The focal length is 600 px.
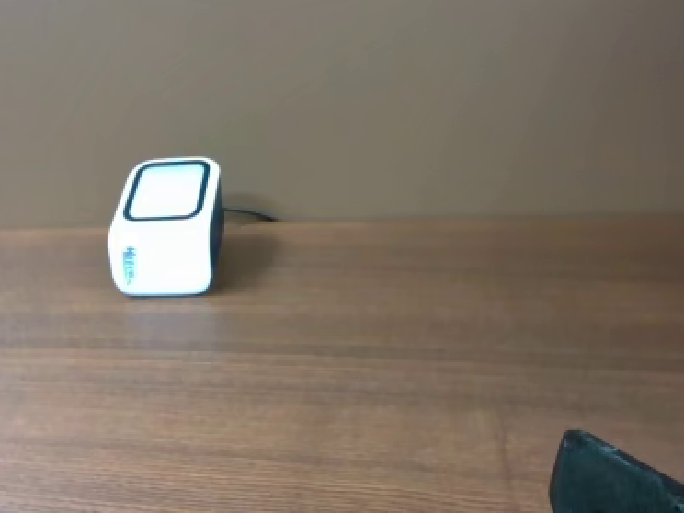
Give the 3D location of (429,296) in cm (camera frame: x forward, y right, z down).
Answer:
(49.5, 6.8, 3.2)

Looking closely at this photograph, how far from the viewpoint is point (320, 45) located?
0.552m

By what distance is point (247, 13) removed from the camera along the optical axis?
0.540m

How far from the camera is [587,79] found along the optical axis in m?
0.562

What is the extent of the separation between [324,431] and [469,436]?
0.275 feet

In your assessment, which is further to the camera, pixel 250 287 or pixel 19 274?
pixel 19 274

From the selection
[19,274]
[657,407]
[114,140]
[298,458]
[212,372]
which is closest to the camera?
[298,458]

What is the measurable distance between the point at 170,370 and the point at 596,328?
1.003ft

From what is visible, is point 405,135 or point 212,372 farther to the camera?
point 405,135

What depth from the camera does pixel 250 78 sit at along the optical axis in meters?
0.568

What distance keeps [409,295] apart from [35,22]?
44.3cm

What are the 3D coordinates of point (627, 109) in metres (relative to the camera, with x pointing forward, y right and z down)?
(0.574, 0.257, -0.134)

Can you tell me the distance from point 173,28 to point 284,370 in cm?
34.6

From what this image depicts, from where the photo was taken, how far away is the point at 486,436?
35.8 centimetres

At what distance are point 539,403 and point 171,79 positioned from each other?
433 mm

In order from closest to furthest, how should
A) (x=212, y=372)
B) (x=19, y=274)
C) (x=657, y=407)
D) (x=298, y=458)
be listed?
(x=298, y=458) → (x=657, y=407) → (x=212, y=372) → (x=19, y=274)

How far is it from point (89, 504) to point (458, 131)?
1.477 feet

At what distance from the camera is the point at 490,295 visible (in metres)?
0.496

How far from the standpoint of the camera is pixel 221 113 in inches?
23.09

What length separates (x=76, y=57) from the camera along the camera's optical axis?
22.11 inches

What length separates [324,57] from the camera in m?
0.558

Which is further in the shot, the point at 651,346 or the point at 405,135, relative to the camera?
the point at 405,135

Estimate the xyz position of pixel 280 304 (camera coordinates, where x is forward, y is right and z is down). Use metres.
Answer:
(0.493, -0.052, 0.039)
